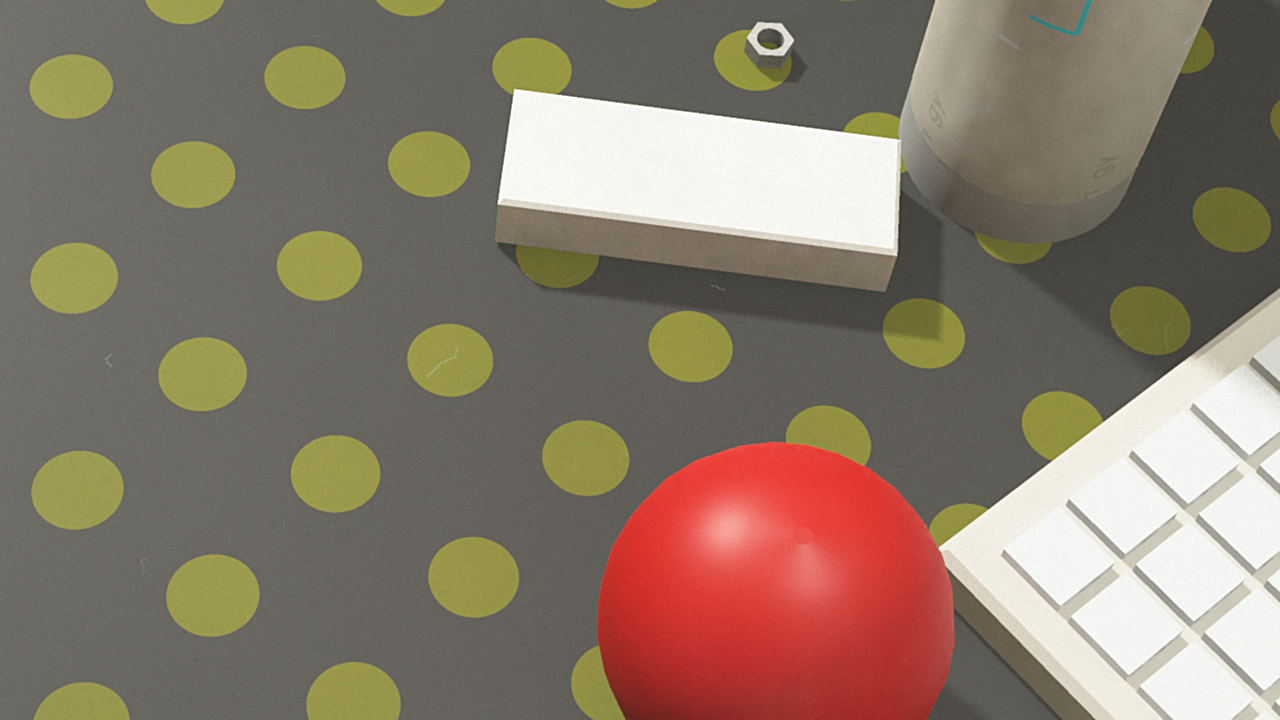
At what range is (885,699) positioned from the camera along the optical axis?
1.457 feet

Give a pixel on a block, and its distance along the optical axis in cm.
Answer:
(700,191), 54.4 cm

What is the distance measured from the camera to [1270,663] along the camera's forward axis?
494 mm

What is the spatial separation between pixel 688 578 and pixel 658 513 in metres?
0.018

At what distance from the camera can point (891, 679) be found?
444mm

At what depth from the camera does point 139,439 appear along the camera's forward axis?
1.690 ft

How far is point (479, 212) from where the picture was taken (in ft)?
1.819

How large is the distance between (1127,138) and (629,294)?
0.112 metres

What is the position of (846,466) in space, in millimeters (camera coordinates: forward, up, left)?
(460, -20, -38)

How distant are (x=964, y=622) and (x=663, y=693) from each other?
9.0cm

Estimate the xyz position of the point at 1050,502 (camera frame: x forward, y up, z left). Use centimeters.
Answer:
(51.3, -2.9, -8.4)

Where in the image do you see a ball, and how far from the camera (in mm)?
(775, 595), 437 mm

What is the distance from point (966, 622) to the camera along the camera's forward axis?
51.2 cm

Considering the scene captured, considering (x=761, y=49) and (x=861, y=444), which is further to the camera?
(x=761, y=49)

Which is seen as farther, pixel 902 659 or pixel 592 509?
pixel 592 509

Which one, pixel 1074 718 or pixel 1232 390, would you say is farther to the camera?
pixel 1232 390

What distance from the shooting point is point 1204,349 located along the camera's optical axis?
0.538 metres

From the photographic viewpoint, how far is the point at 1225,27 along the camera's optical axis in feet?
1.989

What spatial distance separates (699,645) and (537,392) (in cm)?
10.6
